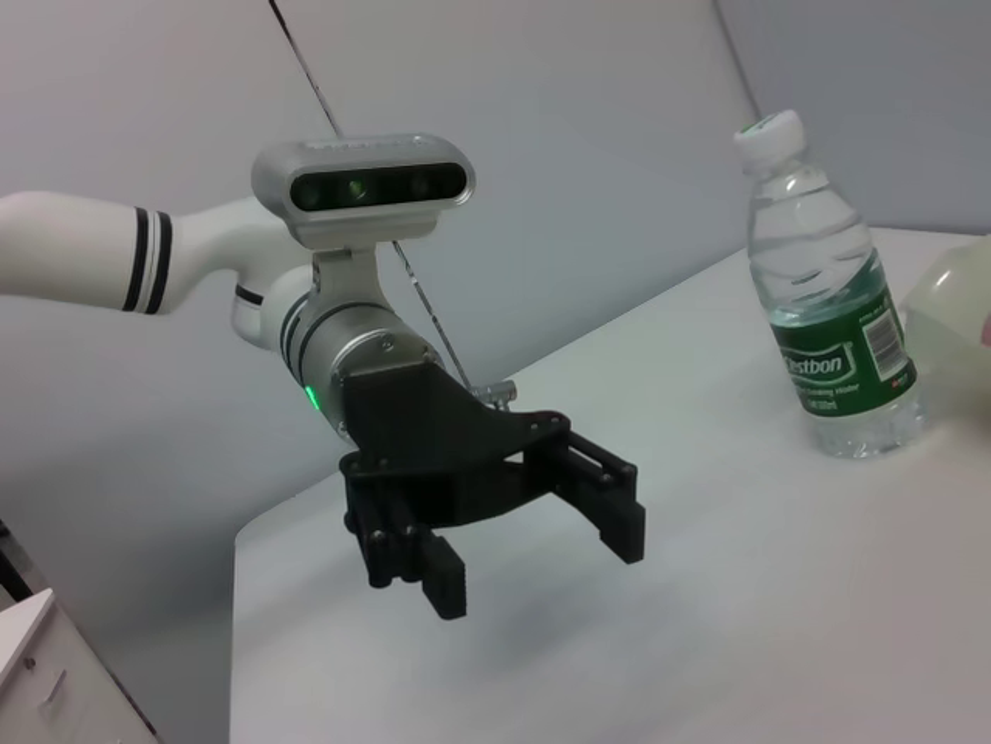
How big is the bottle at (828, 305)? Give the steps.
Real size ≈ 18.1 cm
Endpoints: (766, 117), (877, 453)
Size in pixels = sqrt((877 - 766)^2 + (453 - 117)^2) = 354 px
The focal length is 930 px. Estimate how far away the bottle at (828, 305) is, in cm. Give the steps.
Distance = focal length * real size / size in pixels = 930 * 18.1 / 354 = 47.6 cm
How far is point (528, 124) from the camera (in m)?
0.859
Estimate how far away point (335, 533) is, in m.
0.729
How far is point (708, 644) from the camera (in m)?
0.421
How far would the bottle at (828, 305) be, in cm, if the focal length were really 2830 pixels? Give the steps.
Distance = focal length * real size / size in pixels = 2830 * 18.1 / 354 = 144.7 cm
